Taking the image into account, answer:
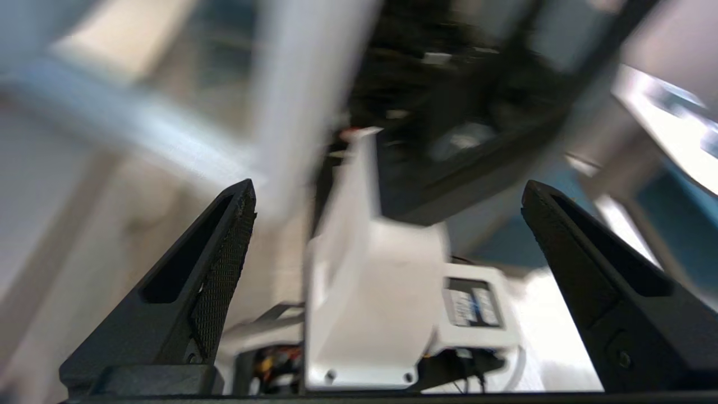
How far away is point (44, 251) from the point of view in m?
0.353

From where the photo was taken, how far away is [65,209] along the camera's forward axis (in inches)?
15.17

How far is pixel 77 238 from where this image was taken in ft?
1.239

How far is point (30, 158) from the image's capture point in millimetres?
403

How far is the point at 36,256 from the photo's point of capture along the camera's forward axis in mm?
348

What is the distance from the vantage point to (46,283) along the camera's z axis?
0.346 meters

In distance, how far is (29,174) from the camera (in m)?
0.392

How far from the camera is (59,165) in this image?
413mm
